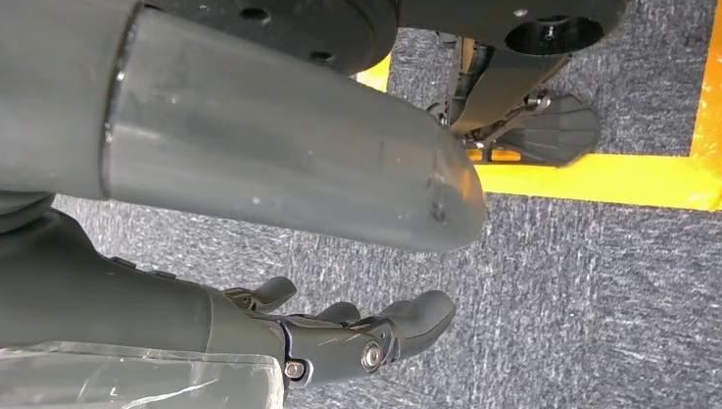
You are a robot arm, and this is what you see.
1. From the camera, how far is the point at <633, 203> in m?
Approximately 0.529 m.
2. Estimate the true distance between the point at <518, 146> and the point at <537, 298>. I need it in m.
Approximately 0.205 m.
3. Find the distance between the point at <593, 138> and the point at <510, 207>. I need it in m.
Approximately 0.133 m.
